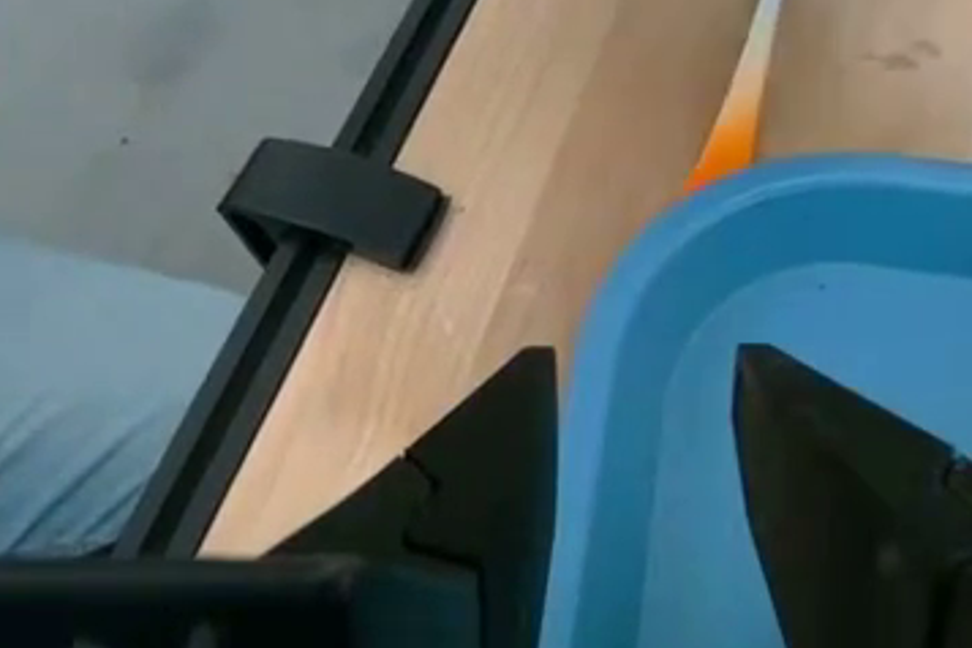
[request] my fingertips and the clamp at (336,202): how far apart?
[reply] Close to 137 millimeters.
